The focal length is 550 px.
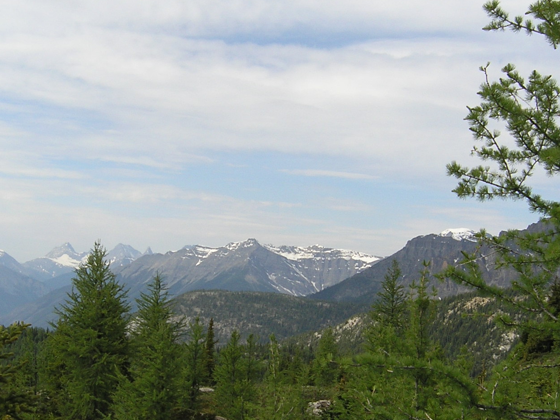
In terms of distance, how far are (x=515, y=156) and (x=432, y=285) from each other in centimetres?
550

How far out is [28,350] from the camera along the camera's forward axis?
186ft

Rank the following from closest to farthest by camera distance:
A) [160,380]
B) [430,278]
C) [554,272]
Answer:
[554,272] < [430,278] < [160,380]

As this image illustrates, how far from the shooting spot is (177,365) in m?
27.8

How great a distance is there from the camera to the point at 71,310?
35969 millimetres

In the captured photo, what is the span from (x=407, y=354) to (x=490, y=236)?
1811 millimetres

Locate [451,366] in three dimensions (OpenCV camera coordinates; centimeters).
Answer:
(204, 194, 690)

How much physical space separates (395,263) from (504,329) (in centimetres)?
1930

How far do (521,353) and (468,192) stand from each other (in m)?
2.18

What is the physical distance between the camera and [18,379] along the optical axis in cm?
1075

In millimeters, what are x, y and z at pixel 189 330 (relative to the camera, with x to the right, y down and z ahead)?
(-8488, 11219, 49232)

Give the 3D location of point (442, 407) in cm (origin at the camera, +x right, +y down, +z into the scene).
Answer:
(209, 264, 742)

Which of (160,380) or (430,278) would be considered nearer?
(430,278)

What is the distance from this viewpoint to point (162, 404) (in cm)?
2590

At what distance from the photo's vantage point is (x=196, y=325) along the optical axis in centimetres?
4861

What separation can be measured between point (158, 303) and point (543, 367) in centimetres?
3233

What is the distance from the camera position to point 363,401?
10506 millimetres

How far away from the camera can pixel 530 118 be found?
7597 mm

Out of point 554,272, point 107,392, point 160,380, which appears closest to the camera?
point 554,272

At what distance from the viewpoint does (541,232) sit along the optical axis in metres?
7.20

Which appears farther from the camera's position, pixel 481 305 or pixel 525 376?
pixel 525 376

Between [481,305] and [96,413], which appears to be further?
[96,413]

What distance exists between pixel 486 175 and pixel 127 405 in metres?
21.8
